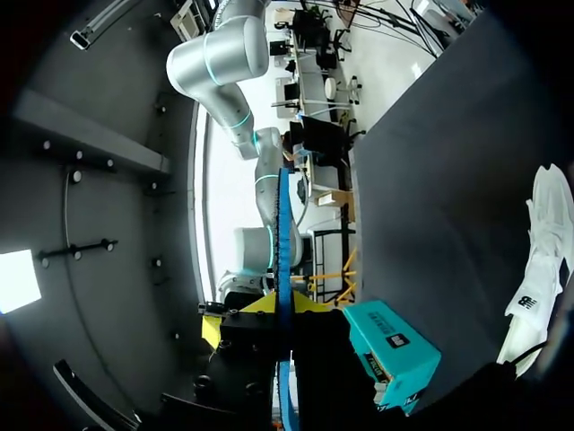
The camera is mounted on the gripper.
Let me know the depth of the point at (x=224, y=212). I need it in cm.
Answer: roughly 317 cm
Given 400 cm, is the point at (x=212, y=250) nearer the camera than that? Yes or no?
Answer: yes
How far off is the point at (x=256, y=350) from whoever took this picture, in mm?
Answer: roughly 65 mm
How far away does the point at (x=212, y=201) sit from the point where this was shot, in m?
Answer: roughly 3.16 m
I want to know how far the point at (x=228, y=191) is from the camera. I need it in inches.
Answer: roughly 124 in
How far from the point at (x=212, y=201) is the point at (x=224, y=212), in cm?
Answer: roughly 31 cm
